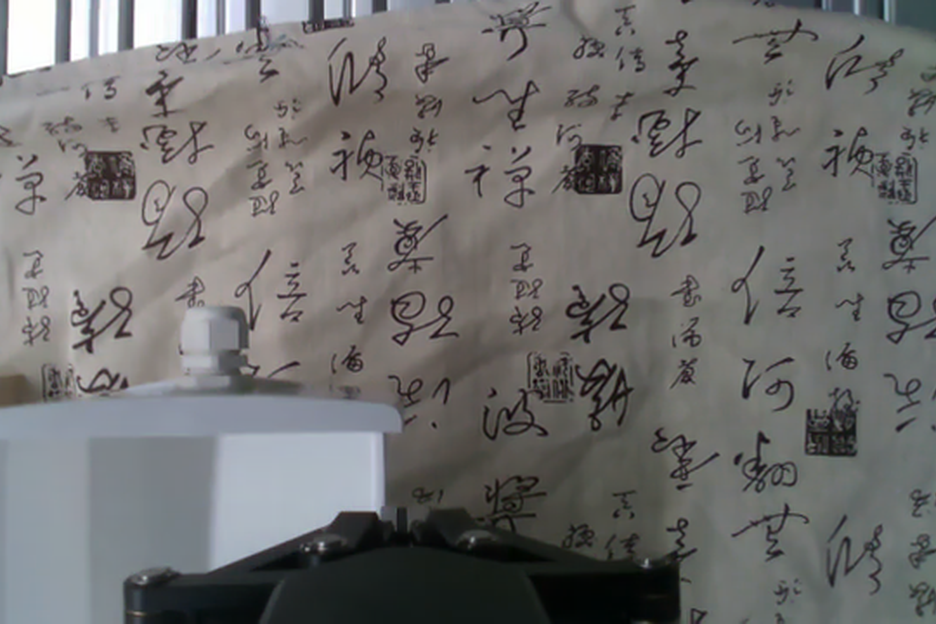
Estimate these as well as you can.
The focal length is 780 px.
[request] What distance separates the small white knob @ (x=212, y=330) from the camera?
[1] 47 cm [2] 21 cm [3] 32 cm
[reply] 3
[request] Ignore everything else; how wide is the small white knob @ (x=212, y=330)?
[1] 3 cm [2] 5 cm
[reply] 1
